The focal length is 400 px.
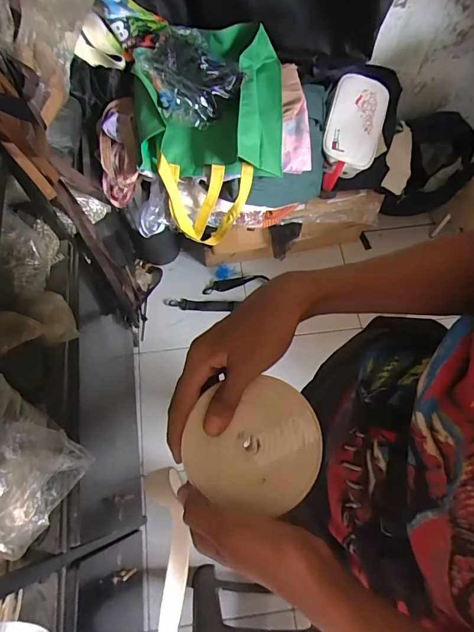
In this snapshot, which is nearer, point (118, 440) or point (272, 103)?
point (272, 103)

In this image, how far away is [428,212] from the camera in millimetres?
1538

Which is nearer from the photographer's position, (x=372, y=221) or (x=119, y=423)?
(x=119, y=423)

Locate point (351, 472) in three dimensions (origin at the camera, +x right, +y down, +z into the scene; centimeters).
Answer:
(10.3, 14.1, 35.9)

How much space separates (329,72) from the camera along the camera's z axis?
101.0 cm

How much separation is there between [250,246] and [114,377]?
0.603 meters

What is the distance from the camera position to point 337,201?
1227mm

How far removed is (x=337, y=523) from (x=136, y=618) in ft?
3.264

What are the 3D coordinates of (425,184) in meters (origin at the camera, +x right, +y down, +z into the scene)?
(0.662, -0.461, 1.399)

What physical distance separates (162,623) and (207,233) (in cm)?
88.7

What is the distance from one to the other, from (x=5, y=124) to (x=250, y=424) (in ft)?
1.589

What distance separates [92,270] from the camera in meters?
0.894

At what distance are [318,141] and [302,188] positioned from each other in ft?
0.396

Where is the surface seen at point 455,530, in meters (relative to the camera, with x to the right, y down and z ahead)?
(0.147, 0.144, 0.268)

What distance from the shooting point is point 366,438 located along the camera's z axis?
357mm

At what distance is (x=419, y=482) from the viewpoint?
0.947 ft

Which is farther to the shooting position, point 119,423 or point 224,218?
point 119,423

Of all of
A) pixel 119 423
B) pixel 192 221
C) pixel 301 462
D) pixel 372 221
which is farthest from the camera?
pixel 372 221

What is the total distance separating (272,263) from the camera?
1.407 m

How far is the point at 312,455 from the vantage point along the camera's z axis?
30.4 centimetres

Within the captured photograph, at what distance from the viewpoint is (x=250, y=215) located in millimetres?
1123

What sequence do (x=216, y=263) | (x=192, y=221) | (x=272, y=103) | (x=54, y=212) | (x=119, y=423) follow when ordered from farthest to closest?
(x=216, y=263), (x=119, y=423), (x=192, y=221), (x=272, y=103), (x=54, y=212)

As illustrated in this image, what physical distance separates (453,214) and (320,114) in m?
0.717
